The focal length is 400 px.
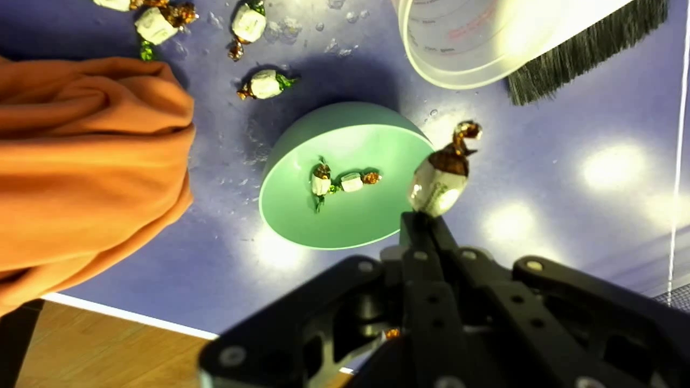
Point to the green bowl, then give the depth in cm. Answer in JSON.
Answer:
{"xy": [345, 229], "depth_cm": 42.9}

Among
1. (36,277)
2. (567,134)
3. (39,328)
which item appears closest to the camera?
(36,277)

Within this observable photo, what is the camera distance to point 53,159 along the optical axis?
0.24m

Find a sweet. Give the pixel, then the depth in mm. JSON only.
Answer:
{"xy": [439, 186], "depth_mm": 146}

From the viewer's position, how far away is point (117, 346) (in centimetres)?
235.0

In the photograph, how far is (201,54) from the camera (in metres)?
0.30

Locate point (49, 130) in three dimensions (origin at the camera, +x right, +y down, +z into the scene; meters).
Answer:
(-0.183, -0.040, 0.243)

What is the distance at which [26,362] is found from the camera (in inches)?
89.81

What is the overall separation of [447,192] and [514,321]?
6.5cm

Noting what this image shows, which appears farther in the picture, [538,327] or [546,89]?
[546,89]

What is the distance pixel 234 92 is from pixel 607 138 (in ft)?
1.42

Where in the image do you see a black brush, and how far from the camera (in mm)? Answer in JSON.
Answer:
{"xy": [587, 53], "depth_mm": 371}

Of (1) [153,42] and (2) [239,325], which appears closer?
(2) [239,325]

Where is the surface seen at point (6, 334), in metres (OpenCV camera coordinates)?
(-1.387, 0.566, 1.608)

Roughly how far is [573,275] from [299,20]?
0.854ft

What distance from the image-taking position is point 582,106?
0.43 m

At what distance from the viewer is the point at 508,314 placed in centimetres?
9.2

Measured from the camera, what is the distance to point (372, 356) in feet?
0.29

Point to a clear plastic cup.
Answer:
(452, 48)

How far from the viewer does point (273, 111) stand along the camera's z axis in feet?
1.16

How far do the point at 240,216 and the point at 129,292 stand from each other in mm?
215
